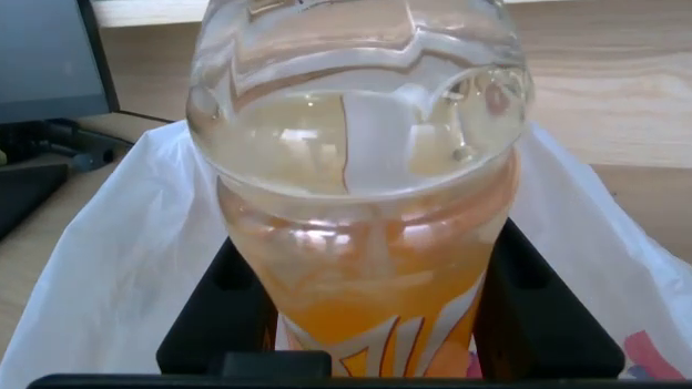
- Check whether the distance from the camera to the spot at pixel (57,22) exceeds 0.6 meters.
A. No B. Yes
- A.
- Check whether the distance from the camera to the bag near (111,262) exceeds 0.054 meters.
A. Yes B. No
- A.
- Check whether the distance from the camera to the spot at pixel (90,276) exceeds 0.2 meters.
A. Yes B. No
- B.
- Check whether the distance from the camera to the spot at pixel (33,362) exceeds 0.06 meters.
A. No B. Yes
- B.
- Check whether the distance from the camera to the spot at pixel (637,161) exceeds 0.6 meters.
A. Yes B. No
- B.
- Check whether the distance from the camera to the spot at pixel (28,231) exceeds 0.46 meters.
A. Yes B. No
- B.
